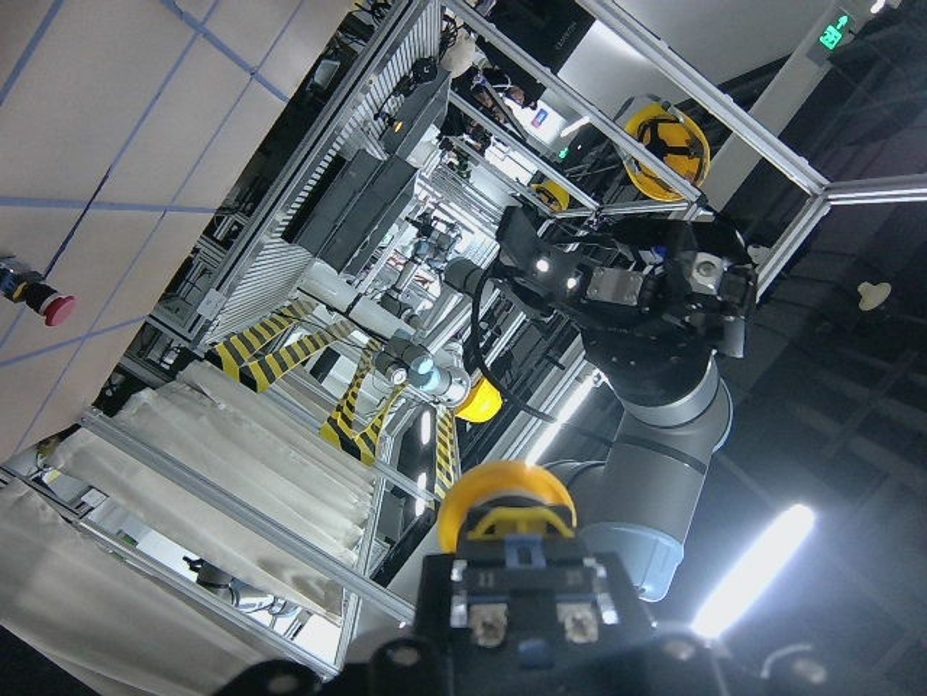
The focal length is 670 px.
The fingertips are 15.7 inches off the tabletop.
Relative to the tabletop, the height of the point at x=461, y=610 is 14.8 inches.
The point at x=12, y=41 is 0.0 inches above the tabletop.
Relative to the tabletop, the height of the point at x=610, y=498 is 22.0 inches.
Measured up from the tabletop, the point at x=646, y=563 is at 23.5 inches.
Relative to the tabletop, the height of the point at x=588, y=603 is 15.5 inches.
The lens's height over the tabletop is 13.0 inches.
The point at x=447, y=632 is 14.7 inches above the tabletop.
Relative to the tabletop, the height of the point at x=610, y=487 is 21.9 inches.
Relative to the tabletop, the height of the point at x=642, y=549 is 23.2 inches.
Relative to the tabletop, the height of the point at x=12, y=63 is 0.0 inches.
